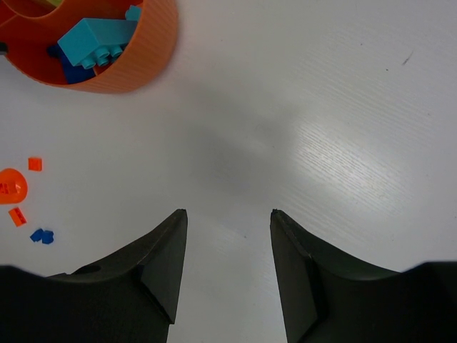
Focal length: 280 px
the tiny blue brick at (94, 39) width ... 3.2 centimetres
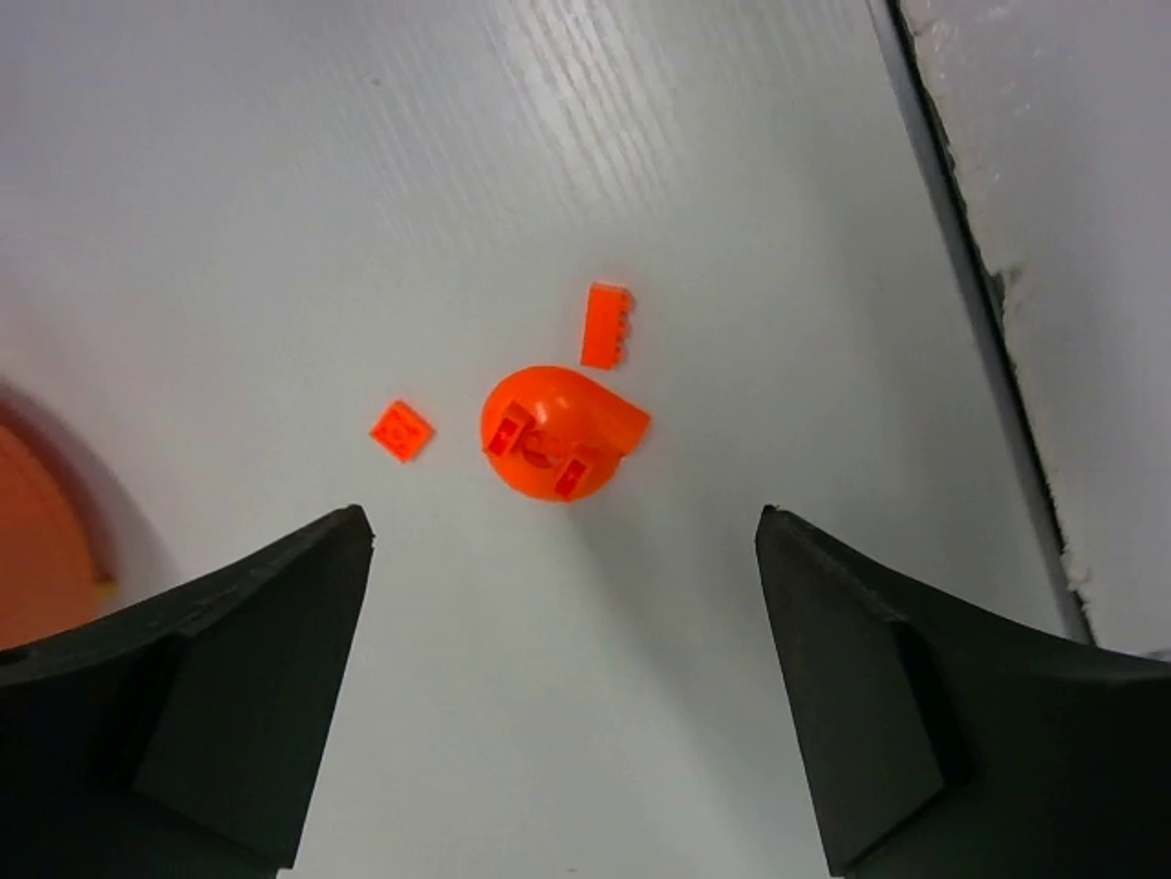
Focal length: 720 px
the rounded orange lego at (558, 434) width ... 4.6 centimetres
